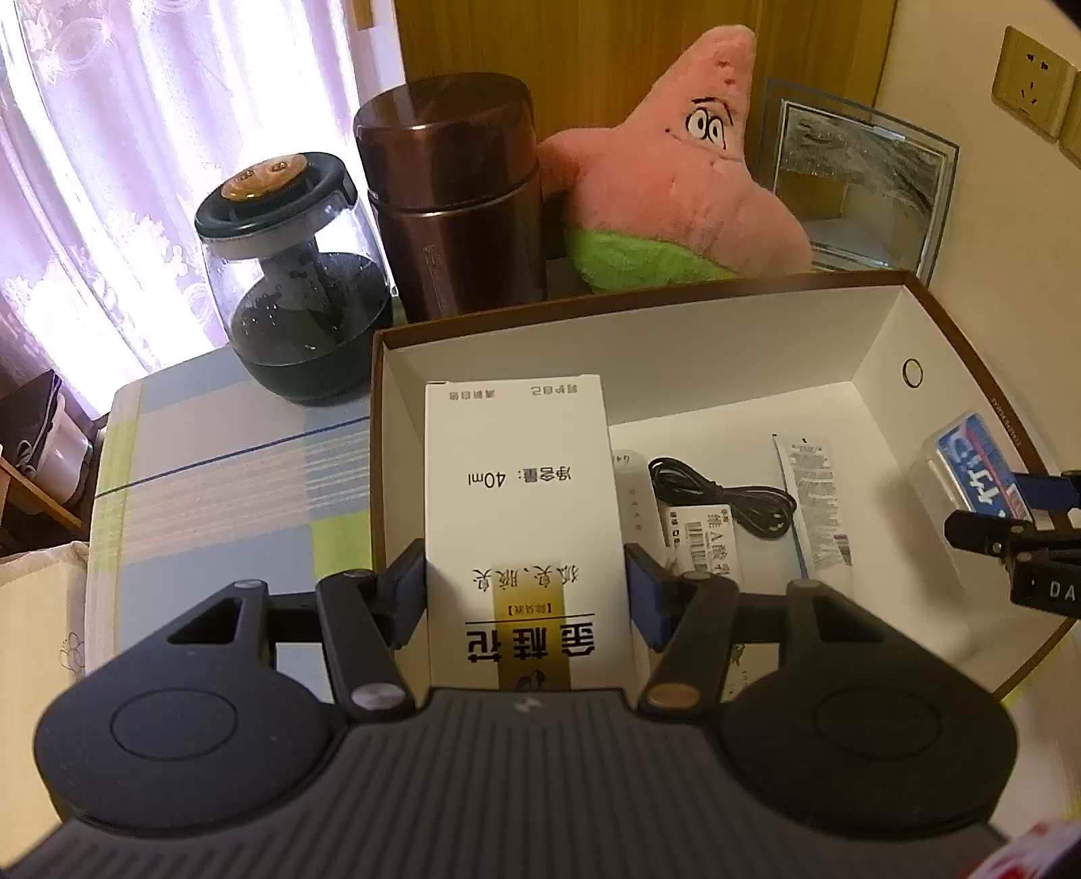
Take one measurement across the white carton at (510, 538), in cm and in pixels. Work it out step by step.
Real span ≈ 5.5 cm
Edges: (426, 542), (620, 533)
Apparent span = √((620 − 426)² + (542 − 533)²) = 194 px
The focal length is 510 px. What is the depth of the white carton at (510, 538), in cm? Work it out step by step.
Depth = focal length × real span ÷ apparent span = 510 × 5.5 ÷ 194 = 14.5 cm
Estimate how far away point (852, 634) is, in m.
0.07
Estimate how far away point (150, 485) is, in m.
0.32
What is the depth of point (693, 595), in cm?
10.2
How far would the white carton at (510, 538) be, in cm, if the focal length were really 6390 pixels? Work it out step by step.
Depth = focal length × real span ÷ apparent span = 6390 × 5.5 ÷ 194 = 181.2 cm
